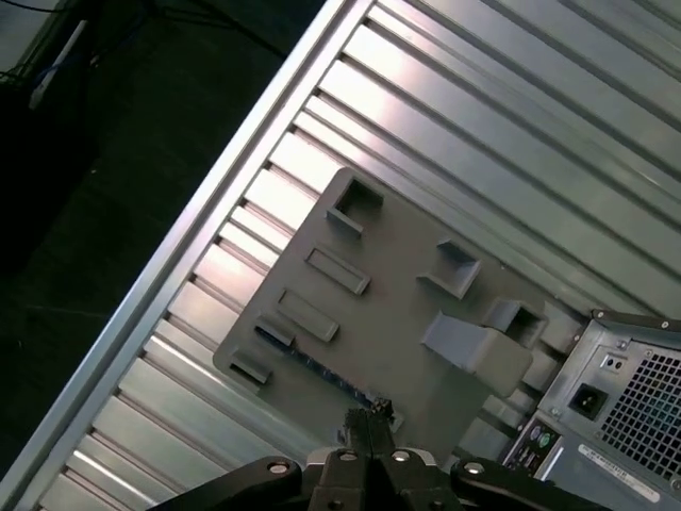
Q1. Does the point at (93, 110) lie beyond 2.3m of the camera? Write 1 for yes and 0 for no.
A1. 0

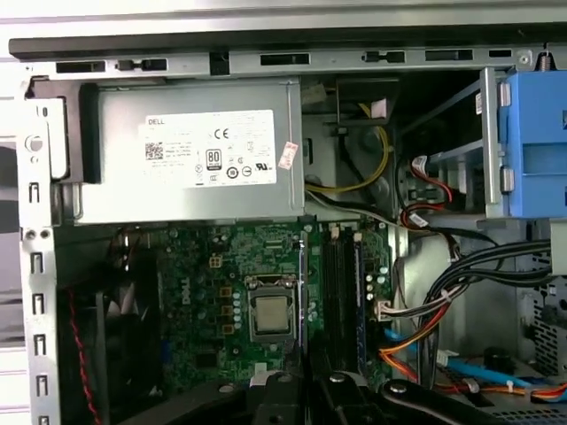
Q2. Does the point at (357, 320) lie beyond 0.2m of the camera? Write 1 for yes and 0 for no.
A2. 1

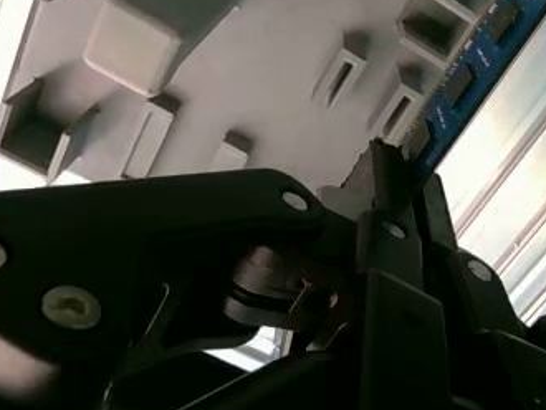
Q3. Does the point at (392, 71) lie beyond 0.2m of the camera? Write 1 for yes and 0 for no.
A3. 1

